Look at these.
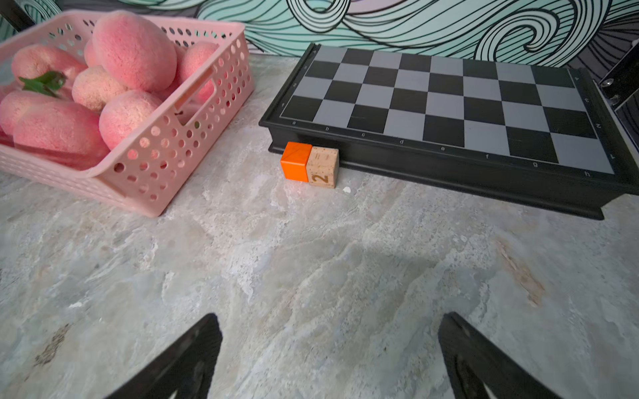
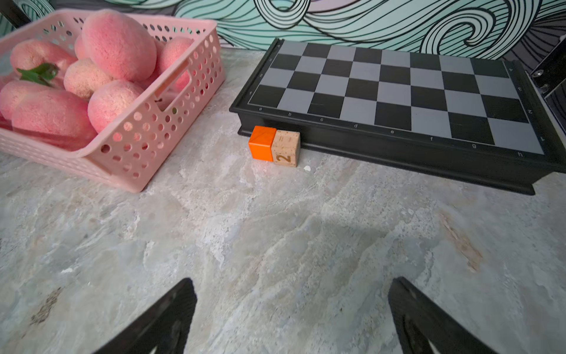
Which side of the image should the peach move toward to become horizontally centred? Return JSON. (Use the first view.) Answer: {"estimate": "right"}
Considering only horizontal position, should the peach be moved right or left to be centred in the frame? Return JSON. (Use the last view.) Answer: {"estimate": "right"}
